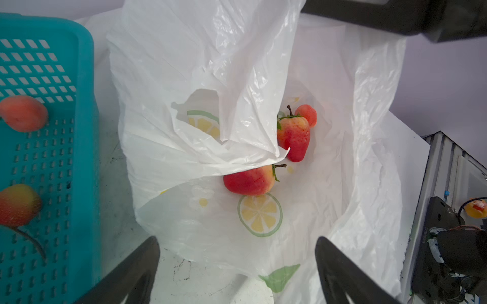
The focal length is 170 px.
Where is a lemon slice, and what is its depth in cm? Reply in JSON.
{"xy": [259, 209], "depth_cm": 26.0}
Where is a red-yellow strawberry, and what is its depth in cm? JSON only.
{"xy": [293, 126], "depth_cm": 27.5}
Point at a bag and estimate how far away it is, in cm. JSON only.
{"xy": [205, 67], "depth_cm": 12.6}
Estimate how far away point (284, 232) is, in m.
0.25
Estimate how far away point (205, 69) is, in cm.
12.7
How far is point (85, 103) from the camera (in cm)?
15.9
